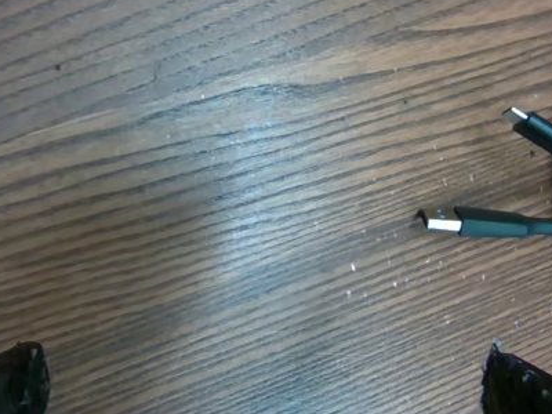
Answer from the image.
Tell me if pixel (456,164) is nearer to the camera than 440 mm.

yes

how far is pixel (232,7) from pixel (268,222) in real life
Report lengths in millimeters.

approx. 83 mm

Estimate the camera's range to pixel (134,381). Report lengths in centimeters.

approx. 16.2 cm

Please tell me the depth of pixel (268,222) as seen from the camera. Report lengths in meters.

approx. 0.172 m

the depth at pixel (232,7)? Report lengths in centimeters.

approx. 17.0 cm

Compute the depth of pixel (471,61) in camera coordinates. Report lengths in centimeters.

approx. 19.1 cm

